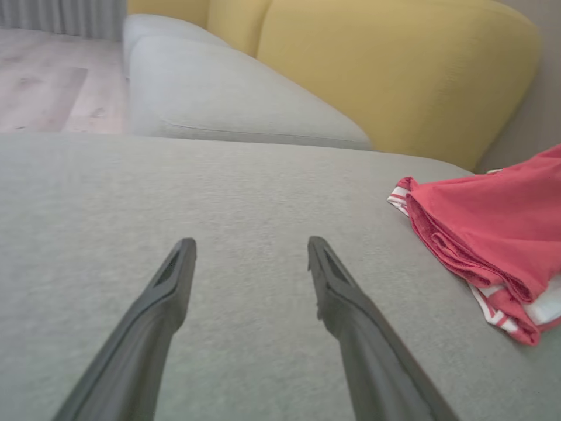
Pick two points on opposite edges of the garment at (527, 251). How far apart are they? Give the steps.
Actual span ≈ 14.1 cm
Opposite edges: (505, 169), (549, 327)
Apparent span = √((549 − 505)² + (327 − 169)²) = 164 px
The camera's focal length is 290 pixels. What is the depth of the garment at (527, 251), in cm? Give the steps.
Distance = focal length × actual span ÷ apparent span = 290 × 14.1 ÷ 164 = 24.9 cm
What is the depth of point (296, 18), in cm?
112.2
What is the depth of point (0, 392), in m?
0.12
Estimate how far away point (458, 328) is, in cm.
20.0
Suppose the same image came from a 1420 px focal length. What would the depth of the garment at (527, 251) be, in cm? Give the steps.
Distance = focal length × actual span ÷ apparent span = 1420 × 14.1 ÷ 164 = 122.1 cm
